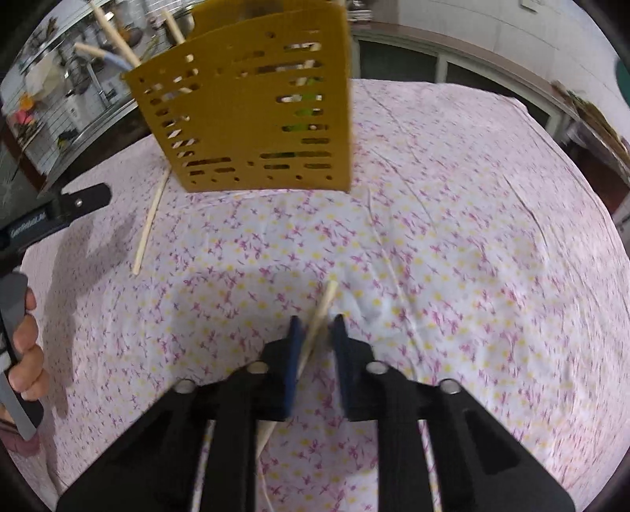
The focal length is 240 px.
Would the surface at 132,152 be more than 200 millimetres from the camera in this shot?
Yes

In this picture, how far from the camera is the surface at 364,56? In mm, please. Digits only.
894

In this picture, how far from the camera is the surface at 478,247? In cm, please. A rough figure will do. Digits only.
14

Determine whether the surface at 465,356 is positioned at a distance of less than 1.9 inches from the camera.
No

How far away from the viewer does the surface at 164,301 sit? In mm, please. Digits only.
144

